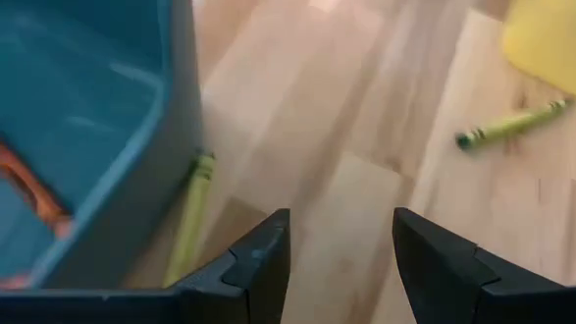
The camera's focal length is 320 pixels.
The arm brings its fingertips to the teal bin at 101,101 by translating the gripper 0.124 metres to the left, 0.032 metres up and 0.072 metres forward.
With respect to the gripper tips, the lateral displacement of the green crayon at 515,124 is 0.112 metres to the right.
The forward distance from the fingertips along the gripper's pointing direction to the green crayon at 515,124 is 0.095 metres.
